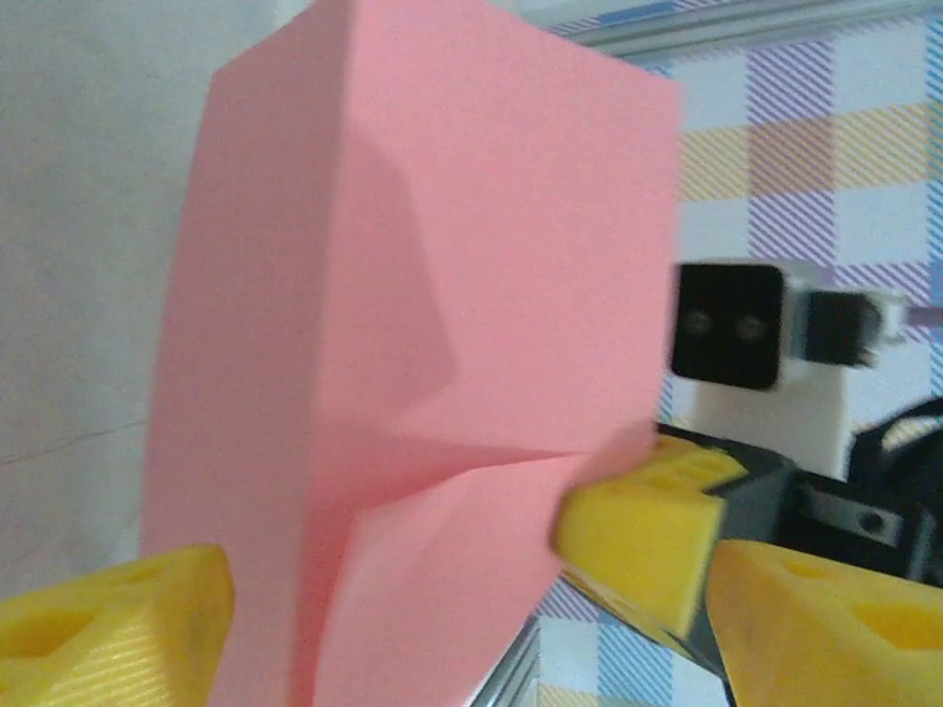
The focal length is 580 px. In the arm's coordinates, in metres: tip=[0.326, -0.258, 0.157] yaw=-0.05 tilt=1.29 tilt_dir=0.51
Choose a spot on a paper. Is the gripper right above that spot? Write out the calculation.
Paper: pixel (414, 339)
Spot straight below the gripper: left of the image
Offset right in the image ~ 0.017 m
Offset up in the image ~ 0.040 m
Image right, in the arm's axes = (cos(yaw), sin(yaw)) = (cos(-0.05), sin(-0.05)) = (0.999, -0.050)
Image up, in the arm's axes = (-sin(yaw), cos(yaw)) = (0.050, 0.999)
Move = offset right * image right + offset up * image up = 0.017 * (0.999, -0.050) + 0.040 * (0.050, 0.999) = (0.019, 0.039) m
Target = tip + move = (0.326, -0.258) + (0.019, 0.039) = (0.345, -0.219) m
Distance to move = sqrt(0.019**2 + 0.039**2) = 0.043 m
Lined up (within 0.02 m)? 0.043 >= 0.02, so no
